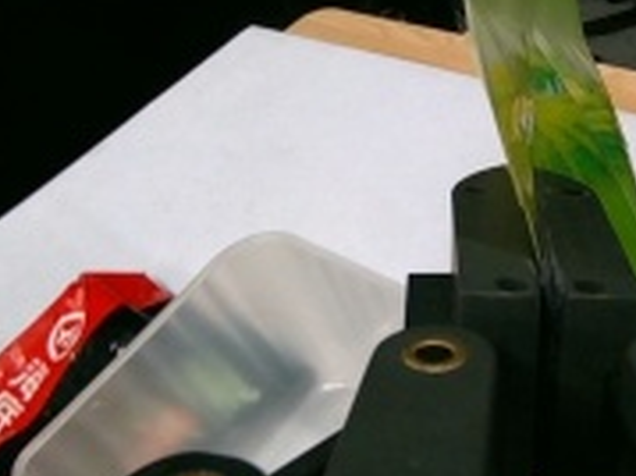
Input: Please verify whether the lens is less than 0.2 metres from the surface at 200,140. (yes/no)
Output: No
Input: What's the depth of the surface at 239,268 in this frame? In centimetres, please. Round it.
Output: 31 centimetres
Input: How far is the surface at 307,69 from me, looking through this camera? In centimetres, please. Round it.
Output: 57 centimetres
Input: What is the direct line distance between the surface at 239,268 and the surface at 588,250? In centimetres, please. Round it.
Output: 24 centimetres
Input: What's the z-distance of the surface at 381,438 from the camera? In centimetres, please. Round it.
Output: 6 centimetres
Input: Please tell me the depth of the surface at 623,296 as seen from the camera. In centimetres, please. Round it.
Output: 8 centimetres
